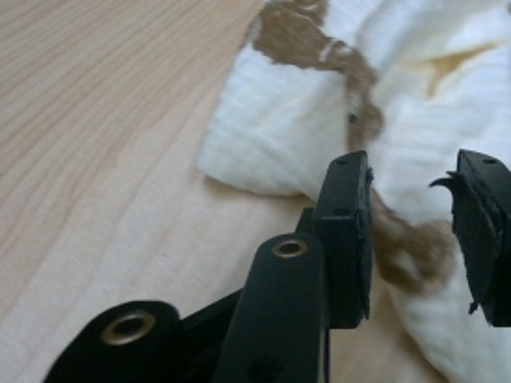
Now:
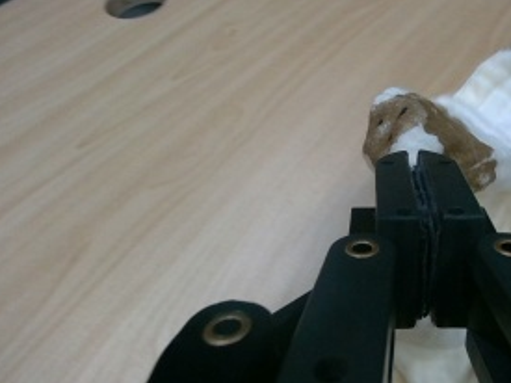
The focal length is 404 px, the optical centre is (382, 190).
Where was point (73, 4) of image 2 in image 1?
out of view
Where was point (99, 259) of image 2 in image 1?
out of view
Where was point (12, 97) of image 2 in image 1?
out of view
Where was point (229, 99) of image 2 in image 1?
out of view
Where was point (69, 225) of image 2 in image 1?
out of view
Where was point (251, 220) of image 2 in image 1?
[85, 92]
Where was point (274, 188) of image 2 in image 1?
[124, 53]
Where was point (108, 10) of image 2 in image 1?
out of view
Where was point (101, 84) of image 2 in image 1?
out of view
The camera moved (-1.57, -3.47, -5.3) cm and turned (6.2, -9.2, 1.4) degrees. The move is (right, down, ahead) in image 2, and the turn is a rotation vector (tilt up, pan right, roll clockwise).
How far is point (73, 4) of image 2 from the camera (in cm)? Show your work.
Same point in image 1: out of view, so can't triangulate
Depth by eye ≈ 33.6 cm
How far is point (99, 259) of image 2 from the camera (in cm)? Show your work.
Same point in image 1: out of view, so can't triangulate
Depth by eye ≈ 21.3 cm
